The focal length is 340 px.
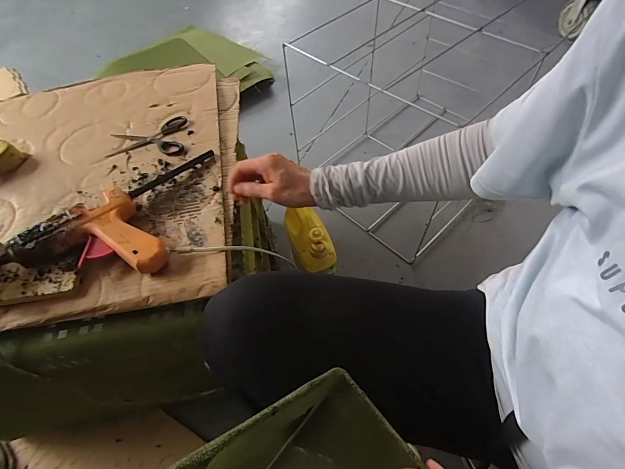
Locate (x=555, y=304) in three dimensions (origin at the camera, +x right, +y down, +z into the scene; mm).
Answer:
(164, 47, 231)

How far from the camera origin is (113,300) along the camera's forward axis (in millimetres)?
442

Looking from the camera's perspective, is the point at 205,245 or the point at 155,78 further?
the point at 155,78

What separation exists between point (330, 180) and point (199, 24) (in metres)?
1.591

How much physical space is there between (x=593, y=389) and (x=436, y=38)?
42.49 inches

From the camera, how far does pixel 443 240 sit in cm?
86.3

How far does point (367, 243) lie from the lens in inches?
34.44

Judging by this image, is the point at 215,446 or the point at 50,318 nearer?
the point at 215,446

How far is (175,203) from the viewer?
52.9 centimetres

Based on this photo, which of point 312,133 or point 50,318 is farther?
point 312,133

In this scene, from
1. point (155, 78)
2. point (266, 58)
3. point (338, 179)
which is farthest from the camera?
point (266, 58)

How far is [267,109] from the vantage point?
4.018ft

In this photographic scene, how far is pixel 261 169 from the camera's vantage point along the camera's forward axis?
43.4 cm

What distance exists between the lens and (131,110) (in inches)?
26.40

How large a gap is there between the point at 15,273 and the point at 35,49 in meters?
1.653

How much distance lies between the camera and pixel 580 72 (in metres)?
0.205

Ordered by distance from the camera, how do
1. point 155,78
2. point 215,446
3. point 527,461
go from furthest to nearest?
point 155,78, point 527,461, point 215,446

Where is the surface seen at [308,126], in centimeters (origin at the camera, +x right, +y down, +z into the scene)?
(-1.4, -38.7, 122.7)

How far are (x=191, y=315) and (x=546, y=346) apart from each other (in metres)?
0.393

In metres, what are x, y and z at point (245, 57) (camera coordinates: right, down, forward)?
(-0.274, -0.731, 1.408)

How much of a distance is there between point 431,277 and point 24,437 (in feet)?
2.949

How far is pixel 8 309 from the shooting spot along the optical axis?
44.5 centimetres

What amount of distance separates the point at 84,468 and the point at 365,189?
0.725 meters
